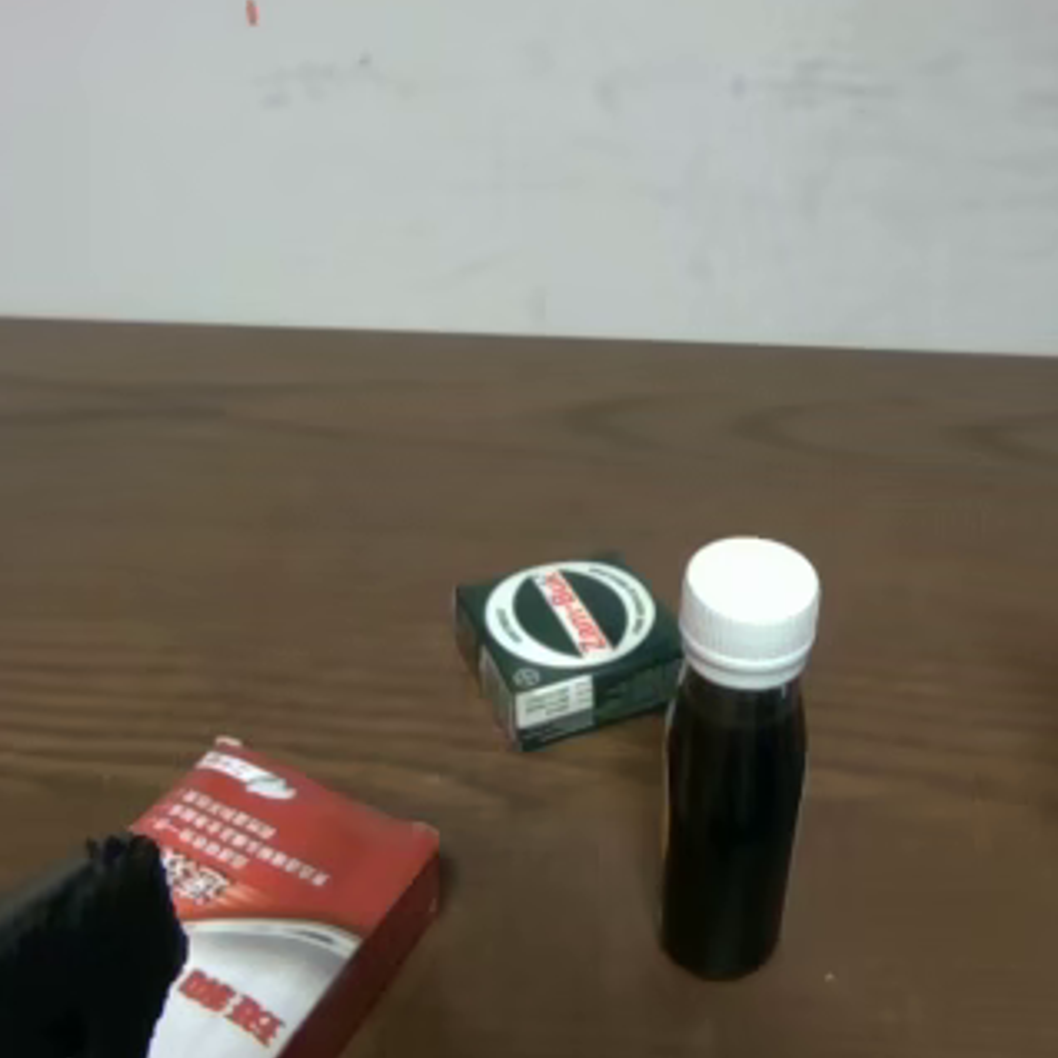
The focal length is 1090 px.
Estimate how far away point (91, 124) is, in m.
0.561
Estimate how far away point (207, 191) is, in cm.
57.9
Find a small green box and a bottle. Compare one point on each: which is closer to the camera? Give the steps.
Small green box: at (567, 633), depth: about 34.9 cm
Bottle: at (753, 593), depth: about 22.9 cm
Depths: 22.9 < 34.9
Closer: bottle
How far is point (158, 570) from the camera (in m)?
0.416
